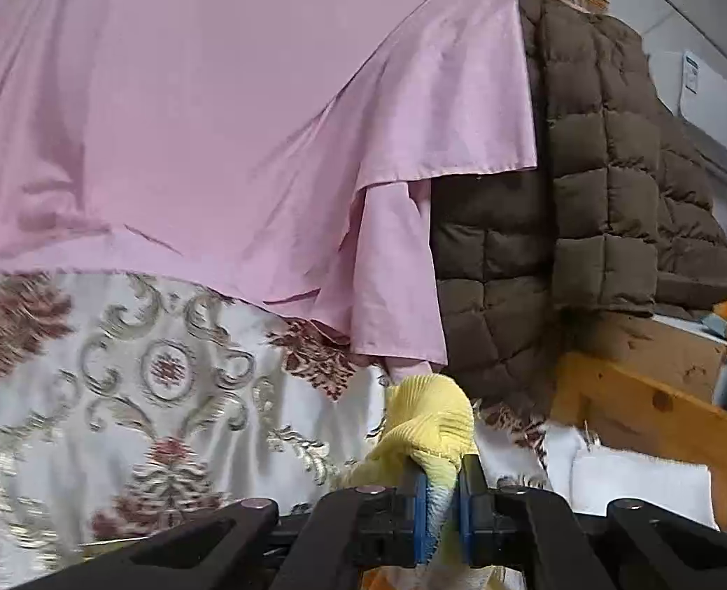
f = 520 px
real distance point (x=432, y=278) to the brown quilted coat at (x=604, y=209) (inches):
9.9
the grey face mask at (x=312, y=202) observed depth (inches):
No grey face mask in this image
